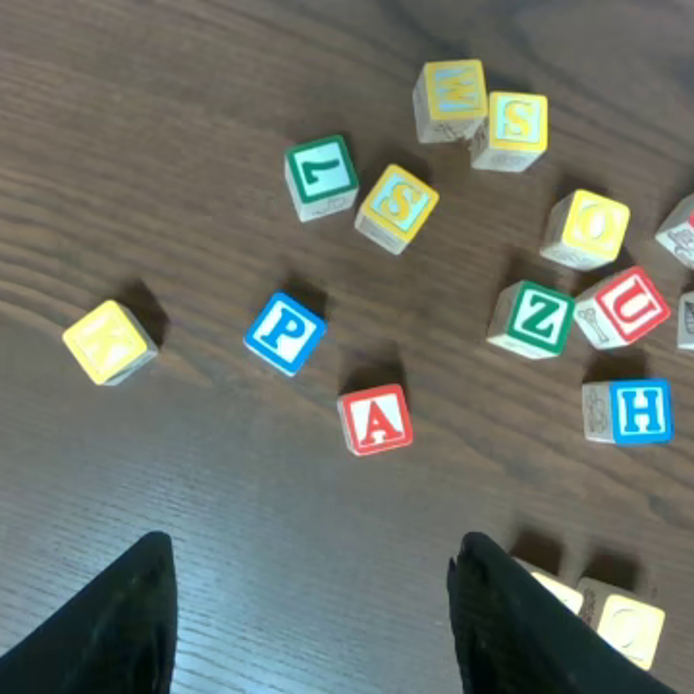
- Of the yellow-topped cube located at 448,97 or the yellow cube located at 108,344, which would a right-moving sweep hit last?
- the yellow-topped cube
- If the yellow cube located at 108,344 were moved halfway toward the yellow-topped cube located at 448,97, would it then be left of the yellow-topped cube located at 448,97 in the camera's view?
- yes
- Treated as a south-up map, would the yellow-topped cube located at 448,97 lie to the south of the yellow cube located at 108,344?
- yes
